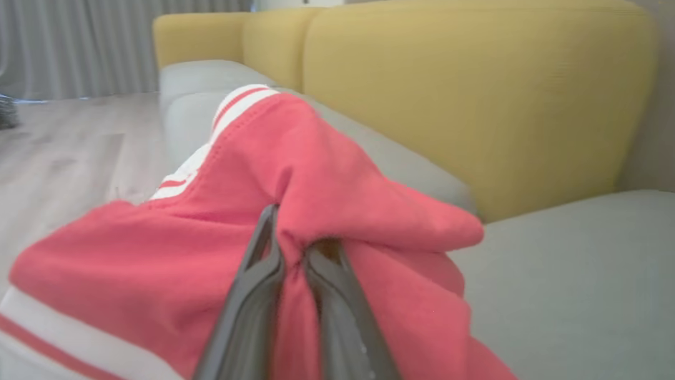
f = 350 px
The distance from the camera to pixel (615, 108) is 685 millimetres.
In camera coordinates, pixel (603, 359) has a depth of 305 millimetres.
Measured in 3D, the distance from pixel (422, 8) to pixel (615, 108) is 470 millimetres.
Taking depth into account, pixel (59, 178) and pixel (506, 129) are 1741 millimetres apart.
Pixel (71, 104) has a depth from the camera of 2736 millimetres.
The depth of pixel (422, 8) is 892 millimetres.
